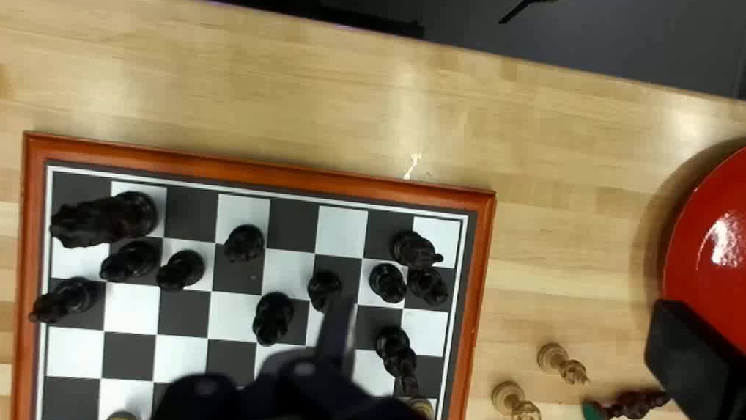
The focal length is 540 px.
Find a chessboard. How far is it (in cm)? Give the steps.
Position in the image: (100, 360)
Edge pixels: (17, 327), (472, 349)
Span in pixels = sqrt((472 - 17)**2 + (349 - 327)**2) = 456 px
Physical span ~ 36.8 cm
Distance from the camera = focal length * physical span / span in pixels = 540 * 36.8 / 456 = 43.6 cm
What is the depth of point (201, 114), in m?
0.42
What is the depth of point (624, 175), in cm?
49.4
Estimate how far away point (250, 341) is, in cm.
44.5
